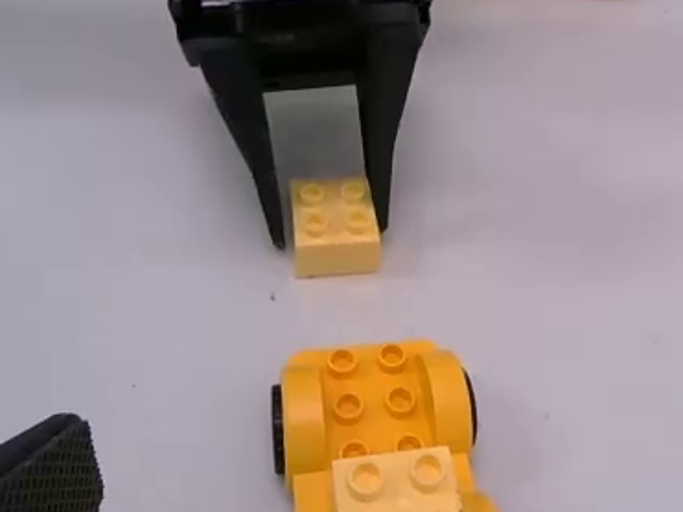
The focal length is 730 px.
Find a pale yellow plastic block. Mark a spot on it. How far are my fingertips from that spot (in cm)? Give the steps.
Where the fingertips would meet: pixel (442, 451), depth ≈ 9.5 cm
Pale yellow plastic block: pixel (337, 238), depth ≈ 27.3 cm
Ahead = object depth − fingertip depth = 27.3 − 9.5 = 17.8 cm
Right of the fingertips ≈ -3.8 cm
Down from the fingertips ≈ -1.5 cm
Straight-line distance = √(ahead² + right² + down²) = √(17.8² + (-3.8)² + (-1.5)²) = 18.3 cm
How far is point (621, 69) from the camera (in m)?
0.420
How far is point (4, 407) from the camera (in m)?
0.227
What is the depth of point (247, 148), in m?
0.268
